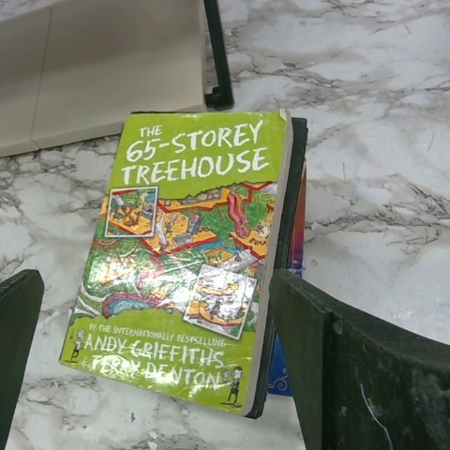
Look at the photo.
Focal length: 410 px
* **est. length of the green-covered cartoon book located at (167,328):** 19.5 cm
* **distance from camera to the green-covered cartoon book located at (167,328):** 26.0 cm
